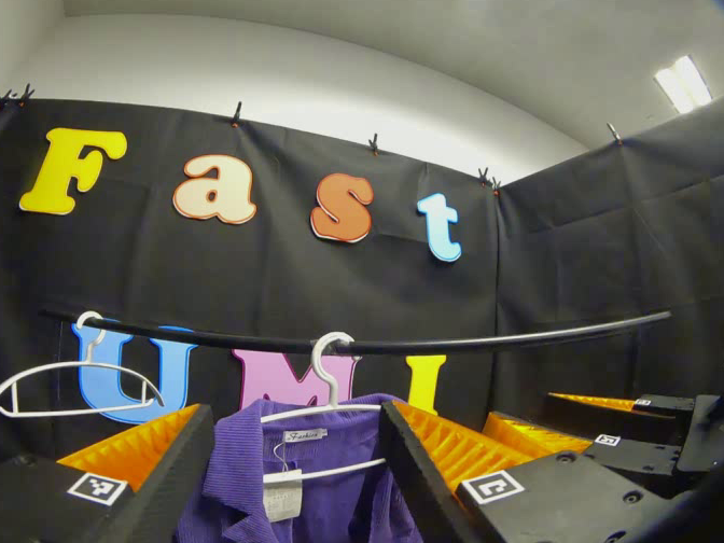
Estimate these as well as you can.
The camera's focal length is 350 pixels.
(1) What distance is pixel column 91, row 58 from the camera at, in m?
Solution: 1.154
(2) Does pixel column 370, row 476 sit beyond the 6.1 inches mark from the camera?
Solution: yep
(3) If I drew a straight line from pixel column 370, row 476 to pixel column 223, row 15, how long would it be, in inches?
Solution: 105.9
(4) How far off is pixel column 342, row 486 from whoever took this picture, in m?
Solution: 0.351
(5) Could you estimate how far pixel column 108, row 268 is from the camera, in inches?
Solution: 26.5
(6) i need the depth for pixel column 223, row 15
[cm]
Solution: 156.2
